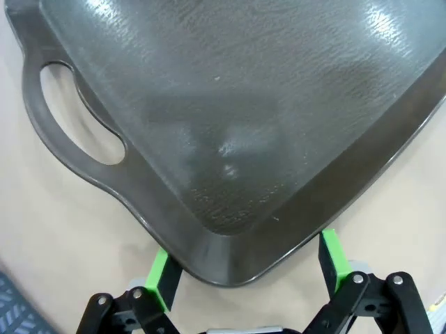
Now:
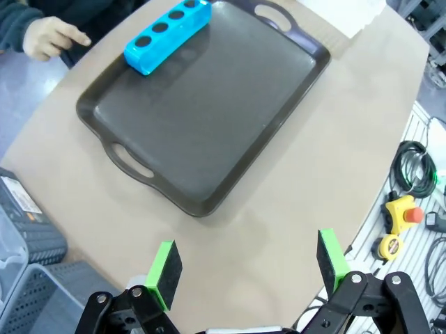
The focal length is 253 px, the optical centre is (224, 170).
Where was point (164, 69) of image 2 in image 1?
out of view
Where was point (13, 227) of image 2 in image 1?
out of view
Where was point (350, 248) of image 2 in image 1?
hidden
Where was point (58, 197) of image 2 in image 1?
out of view
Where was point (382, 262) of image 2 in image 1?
hidden
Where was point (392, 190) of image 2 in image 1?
out of view
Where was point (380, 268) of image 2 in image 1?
hidden
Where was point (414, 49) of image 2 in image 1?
out of view
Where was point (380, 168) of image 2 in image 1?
out of view
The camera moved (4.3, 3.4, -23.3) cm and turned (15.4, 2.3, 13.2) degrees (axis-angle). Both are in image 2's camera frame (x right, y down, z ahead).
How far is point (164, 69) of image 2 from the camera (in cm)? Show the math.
Match in image 1: out of view, so can't triangulate
Estimated depth ~ 40.5 cm
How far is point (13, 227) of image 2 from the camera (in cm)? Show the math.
Match in image 1: out of view, so can't triangulate
Estimated depth ~ 22.4 cm
